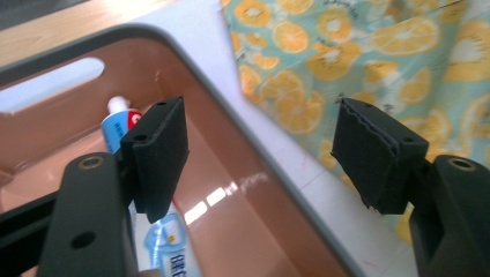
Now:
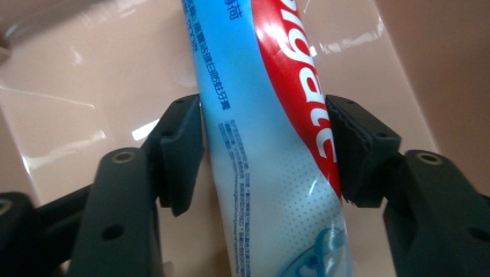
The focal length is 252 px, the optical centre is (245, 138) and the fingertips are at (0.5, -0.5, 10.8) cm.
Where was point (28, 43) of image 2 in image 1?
[25, 170]
